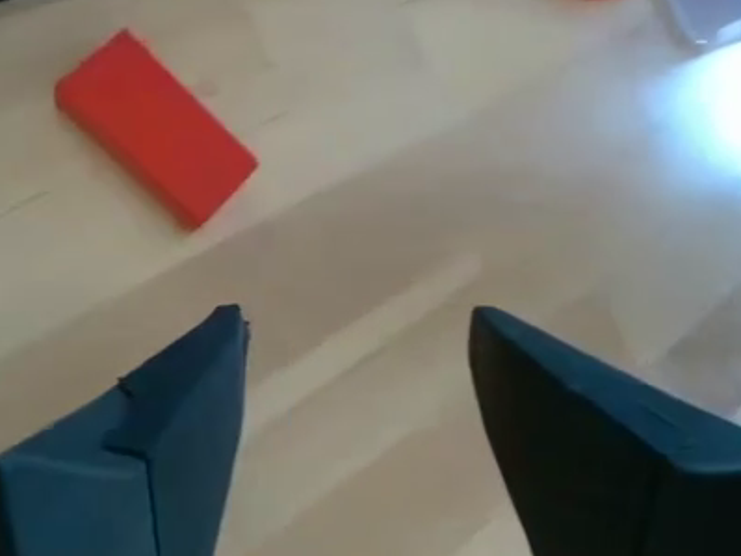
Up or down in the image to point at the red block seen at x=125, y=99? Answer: up
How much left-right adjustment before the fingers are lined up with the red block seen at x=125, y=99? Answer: left by 6.3 cm
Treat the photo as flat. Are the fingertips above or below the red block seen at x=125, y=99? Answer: below
